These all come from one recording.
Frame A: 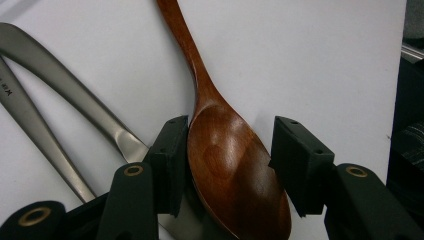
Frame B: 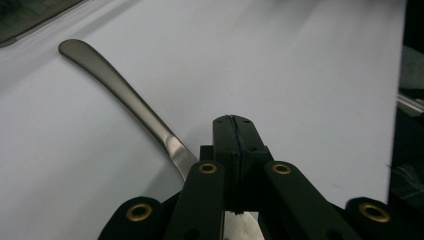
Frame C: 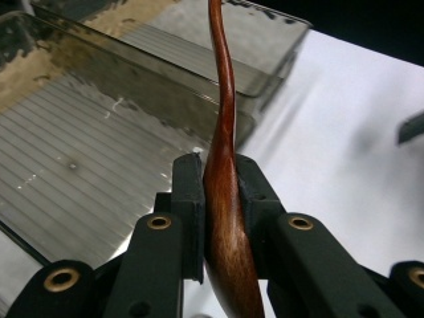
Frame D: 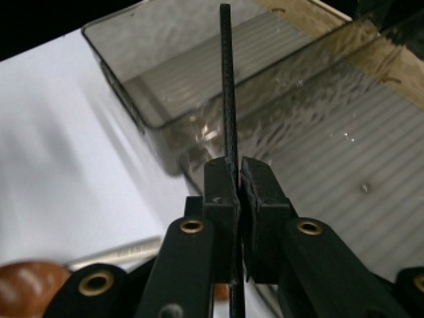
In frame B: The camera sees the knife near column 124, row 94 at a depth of 5.6 inches.
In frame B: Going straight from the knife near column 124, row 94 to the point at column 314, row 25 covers 7.6 inches.
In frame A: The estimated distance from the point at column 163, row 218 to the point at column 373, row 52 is 6.6 inches.
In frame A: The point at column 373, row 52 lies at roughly 5.8 inches from the camera.
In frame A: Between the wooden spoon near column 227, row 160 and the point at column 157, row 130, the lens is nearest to the wooden spoon near column 227, row 160.
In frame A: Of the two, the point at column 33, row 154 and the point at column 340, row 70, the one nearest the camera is the point at column 33, row 154.
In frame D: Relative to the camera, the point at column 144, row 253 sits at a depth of 9.0 inches.
